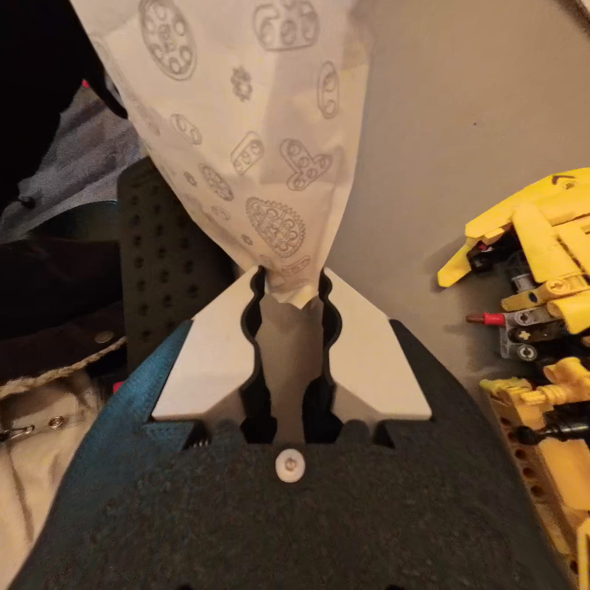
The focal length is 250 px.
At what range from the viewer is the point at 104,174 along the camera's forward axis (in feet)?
4.673

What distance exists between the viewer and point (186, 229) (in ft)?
0.667

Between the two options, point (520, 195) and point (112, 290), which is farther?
point (112, 290)

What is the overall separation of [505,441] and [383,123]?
8.69 inches

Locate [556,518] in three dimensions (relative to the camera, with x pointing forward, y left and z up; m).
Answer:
(0.113, -0.119, -0.102)

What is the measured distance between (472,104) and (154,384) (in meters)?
0.249

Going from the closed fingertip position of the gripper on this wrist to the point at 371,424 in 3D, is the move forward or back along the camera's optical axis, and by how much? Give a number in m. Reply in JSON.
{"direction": "back", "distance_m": 0.089}

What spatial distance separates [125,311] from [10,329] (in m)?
0.082

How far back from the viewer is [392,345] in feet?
0.272

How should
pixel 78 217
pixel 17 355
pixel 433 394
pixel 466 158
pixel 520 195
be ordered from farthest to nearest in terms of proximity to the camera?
pixel 78 217
pixel 17 355
pixel 466 158
pixel 520 195
pixel 433 394

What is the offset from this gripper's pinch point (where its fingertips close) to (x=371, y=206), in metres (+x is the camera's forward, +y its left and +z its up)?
(0.029, -0.057, 0.049)

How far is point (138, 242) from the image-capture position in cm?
21.7

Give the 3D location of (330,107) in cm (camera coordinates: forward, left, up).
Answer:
(7.9, -1.1, 5.9)

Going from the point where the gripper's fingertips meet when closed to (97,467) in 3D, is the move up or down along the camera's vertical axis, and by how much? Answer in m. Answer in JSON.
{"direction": "down", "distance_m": 0.052}

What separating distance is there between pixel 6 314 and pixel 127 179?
0.486ft

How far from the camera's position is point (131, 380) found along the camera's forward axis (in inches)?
2.80

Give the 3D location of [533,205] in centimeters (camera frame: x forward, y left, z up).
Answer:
(12.1, -11.7, 4.4)

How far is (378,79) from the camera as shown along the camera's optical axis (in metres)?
0.200

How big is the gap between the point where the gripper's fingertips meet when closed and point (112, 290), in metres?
0.208

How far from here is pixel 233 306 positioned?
0.101m

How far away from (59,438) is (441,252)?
328 mm

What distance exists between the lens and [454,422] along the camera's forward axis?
6.1cm

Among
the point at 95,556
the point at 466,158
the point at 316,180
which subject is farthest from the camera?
the point at 466,158

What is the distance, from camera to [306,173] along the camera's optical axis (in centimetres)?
9.1

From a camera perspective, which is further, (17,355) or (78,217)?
(78,217)

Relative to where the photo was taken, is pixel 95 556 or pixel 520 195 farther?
pixel 520 195

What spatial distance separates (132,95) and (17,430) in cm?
25.6
